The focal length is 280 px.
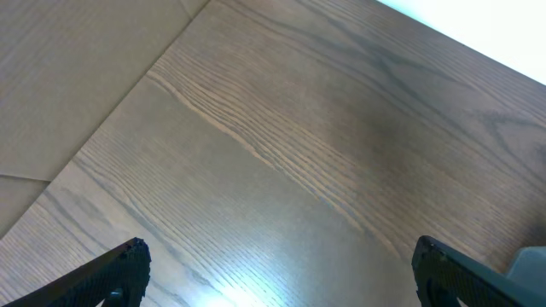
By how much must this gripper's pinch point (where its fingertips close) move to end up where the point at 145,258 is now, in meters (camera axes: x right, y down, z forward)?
(-0.046, 0.004, 0.004)

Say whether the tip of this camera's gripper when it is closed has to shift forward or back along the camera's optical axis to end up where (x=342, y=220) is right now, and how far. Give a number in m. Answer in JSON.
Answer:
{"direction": "forward", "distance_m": 0.313}

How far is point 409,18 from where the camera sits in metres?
0.478

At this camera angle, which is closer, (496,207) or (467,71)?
(496,207)

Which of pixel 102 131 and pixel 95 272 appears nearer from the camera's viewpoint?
pixel 95 272

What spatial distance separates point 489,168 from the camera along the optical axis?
0.408 metres

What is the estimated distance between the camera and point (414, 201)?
406 mm

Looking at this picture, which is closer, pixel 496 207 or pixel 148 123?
pixel 496 207

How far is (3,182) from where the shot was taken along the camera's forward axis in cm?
40.6

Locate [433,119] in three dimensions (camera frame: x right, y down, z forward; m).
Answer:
(0.249, -0.054, 0.433)

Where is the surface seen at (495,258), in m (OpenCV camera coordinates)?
(0.304, 0.145, 0.379)

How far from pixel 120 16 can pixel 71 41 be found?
78 mm

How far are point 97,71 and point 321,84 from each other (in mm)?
355

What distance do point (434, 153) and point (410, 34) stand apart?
0.210m

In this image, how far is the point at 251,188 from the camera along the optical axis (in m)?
0.432

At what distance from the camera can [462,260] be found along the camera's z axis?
0.246ft

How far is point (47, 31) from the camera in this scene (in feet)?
1.115

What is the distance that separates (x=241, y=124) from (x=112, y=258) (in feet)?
1.271

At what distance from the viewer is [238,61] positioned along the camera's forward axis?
1.601 feet

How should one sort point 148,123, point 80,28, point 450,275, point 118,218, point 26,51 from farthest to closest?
point 148,123, point 118,218, point 80,28, point 26,51, point 450,275

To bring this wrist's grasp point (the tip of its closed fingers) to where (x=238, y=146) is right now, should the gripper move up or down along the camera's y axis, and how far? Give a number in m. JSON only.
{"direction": "up", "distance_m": 0.047}

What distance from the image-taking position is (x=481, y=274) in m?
0.068

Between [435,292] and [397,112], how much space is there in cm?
40.9

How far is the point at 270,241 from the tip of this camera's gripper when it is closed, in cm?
32.9

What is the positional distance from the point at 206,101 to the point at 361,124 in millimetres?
260

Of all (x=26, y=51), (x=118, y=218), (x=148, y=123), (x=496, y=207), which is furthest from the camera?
(x=148, y=123)

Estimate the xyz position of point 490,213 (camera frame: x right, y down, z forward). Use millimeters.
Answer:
(309, 85, 393)
